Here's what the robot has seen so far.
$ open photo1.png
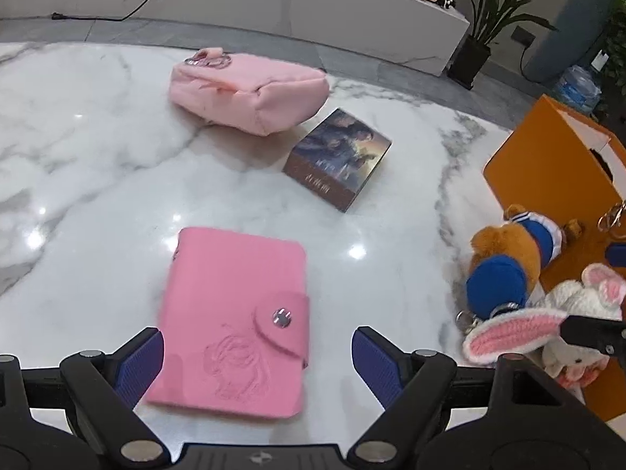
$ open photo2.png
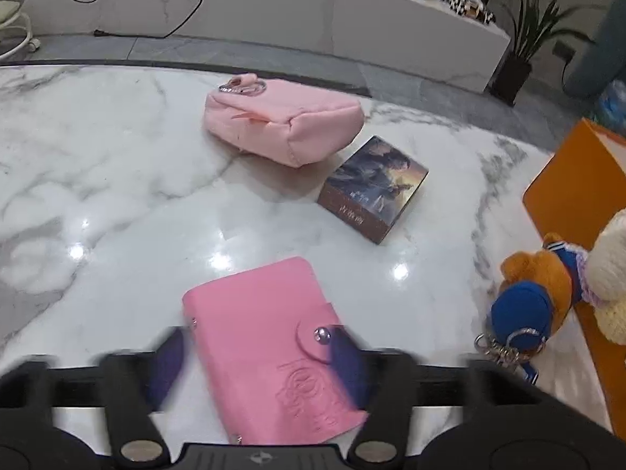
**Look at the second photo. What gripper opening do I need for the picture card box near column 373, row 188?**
5.8 centimeters

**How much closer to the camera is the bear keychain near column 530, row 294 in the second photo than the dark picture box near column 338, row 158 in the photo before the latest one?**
7.8 centimeters

